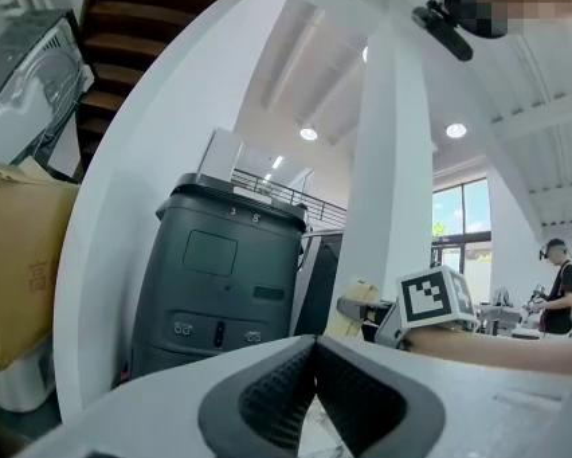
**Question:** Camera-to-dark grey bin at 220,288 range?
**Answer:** 25.1 in

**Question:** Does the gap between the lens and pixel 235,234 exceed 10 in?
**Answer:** Yes

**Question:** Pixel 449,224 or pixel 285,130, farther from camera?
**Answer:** Pixel 285,130

